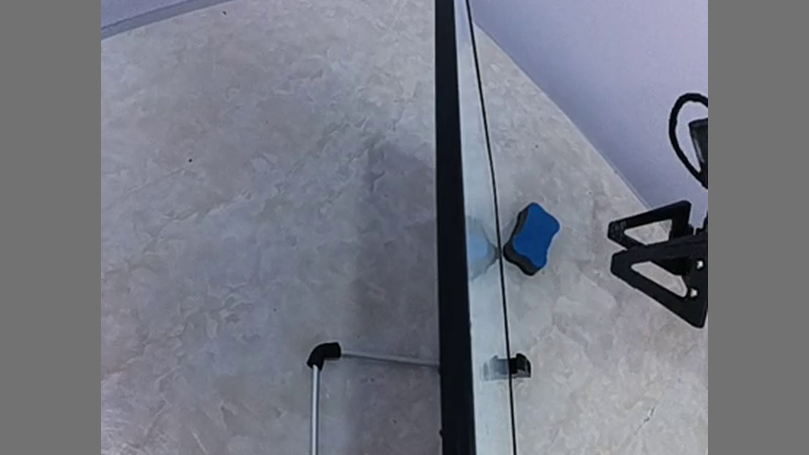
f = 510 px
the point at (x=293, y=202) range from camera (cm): 40
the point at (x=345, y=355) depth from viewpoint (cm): 35
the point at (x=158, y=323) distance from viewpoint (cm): 31
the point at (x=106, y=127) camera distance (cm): 37
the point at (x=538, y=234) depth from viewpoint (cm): 47
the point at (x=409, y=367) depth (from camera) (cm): 37
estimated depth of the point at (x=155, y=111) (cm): 39
